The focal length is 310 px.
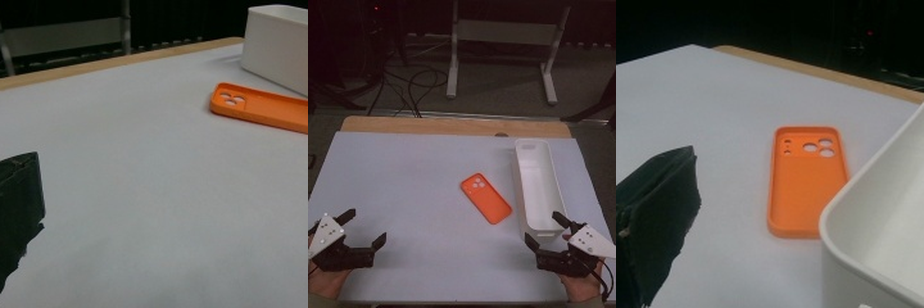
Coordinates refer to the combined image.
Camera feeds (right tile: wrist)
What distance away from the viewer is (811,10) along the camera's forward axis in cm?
149.3

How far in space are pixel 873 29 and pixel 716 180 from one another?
191.0 cm

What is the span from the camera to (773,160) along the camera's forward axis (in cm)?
32.3

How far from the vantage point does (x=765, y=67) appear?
57.6cm

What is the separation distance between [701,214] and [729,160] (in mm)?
80

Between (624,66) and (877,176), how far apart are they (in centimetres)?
55.9

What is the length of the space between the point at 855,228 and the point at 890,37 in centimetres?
208.2

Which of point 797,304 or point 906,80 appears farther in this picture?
point 906,80

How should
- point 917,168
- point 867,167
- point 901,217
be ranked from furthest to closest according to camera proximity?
point 917,168 > point 901,217 > point 867,167

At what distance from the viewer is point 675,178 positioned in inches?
3.07

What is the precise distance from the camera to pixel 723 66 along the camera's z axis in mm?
584

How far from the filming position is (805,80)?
52.2 cm

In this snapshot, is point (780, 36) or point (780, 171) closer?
point (780, 171)

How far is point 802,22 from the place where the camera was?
1542 mm

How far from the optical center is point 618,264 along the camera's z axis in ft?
0.208

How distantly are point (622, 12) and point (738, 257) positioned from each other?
1.229 m

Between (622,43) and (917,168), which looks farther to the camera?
(622,43)

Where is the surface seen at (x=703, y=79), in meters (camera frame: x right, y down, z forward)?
(-0.111, -0.127, 0.533)

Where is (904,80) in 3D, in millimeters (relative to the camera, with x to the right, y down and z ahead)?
(949, -517, 2095)

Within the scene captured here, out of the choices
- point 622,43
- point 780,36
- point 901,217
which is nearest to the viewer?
point 901,217

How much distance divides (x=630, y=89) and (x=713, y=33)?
1.173m

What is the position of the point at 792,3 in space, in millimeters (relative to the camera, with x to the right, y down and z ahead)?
(111, -744, 1504)

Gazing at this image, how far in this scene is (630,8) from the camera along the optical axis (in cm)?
119.2
